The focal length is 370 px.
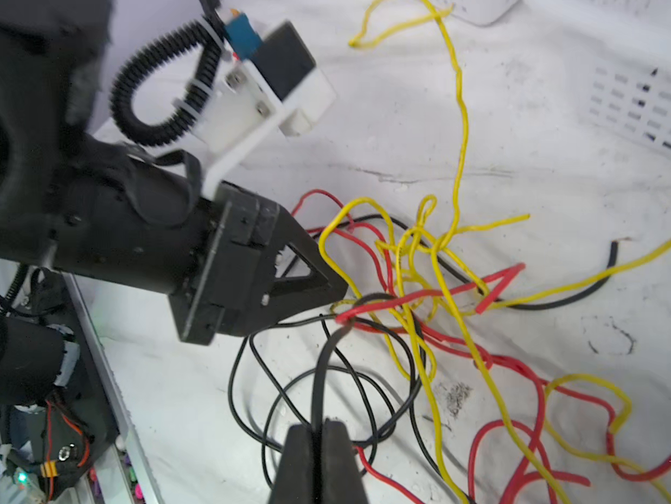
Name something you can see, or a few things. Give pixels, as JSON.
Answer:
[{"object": "black cable", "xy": [320, 369]}]

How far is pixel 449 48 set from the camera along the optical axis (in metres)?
0.32

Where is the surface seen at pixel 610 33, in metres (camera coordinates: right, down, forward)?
(0.115, -0.086, 0.157)

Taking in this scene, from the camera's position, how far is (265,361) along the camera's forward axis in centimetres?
26.6

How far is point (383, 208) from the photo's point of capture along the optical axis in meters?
0.28

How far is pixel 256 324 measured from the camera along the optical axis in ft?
0.62

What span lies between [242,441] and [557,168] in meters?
0.27

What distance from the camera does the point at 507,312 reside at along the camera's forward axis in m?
0.23

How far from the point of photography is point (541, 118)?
0.874 ft

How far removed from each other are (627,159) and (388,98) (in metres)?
0.17

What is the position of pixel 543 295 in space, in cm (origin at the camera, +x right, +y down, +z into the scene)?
(12.1, 2.3, 22.5)

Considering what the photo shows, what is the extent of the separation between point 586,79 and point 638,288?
0.11 metres

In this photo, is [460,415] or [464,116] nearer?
[460,415]

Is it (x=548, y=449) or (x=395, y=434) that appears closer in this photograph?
(x=548, y=449)

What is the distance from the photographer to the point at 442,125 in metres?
0.29

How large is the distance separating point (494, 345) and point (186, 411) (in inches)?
8.59

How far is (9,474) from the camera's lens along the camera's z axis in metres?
0.30

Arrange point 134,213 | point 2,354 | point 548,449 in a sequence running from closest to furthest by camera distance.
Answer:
1. point 134,213
2. point 548,449
3. point 2,354
